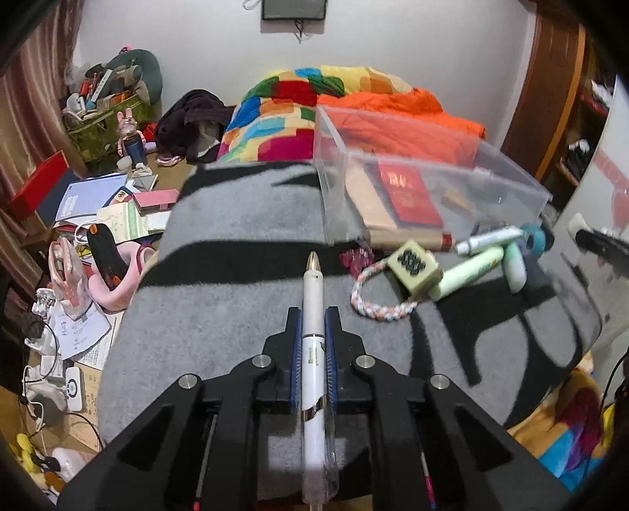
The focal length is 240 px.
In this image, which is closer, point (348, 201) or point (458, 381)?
point (458, 381)

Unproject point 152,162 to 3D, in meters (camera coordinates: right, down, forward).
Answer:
(-0.692, -0.391, 0.808)

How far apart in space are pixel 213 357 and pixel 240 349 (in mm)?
16

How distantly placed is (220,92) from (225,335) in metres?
1.817

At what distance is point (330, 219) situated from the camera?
178mm

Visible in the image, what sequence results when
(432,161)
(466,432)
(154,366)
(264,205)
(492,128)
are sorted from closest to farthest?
(466,432) < (154,366) < (264,205) < (432,161) < (492,128)

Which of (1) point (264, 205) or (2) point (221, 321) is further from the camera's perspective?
(1) point (264, 205)

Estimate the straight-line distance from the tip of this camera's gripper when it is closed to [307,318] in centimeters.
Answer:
2.3

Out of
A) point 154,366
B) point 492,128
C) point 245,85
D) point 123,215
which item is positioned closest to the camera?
point 154,366

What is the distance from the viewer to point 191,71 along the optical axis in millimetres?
1153

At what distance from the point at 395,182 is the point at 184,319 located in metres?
0.163

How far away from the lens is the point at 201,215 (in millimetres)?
204

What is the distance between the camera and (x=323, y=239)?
0.623ft

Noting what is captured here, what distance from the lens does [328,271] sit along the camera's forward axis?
16.7 cm

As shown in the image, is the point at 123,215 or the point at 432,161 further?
the point at 123,215

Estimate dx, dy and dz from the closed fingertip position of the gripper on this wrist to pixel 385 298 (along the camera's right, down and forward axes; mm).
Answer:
(48, -5, 24)

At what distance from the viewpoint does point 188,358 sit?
112mm

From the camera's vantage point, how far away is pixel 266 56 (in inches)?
47.35

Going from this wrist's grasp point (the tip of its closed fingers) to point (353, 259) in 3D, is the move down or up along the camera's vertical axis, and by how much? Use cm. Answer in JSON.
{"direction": "up", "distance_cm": 3.1}

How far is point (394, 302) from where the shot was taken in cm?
15.2

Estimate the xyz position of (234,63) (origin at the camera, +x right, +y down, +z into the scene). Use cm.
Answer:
(-54.3, -129.7, 119.5)

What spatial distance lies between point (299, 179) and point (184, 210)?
0.124 m

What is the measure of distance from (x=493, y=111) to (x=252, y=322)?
2.628m

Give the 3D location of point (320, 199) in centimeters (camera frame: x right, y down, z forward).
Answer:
(0.6, -5.0, 22.2)

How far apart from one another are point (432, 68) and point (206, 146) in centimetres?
174.9

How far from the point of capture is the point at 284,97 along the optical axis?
687mm

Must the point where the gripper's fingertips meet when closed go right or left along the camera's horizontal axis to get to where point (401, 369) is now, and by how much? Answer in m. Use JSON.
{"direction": "right", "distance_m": 0.049}
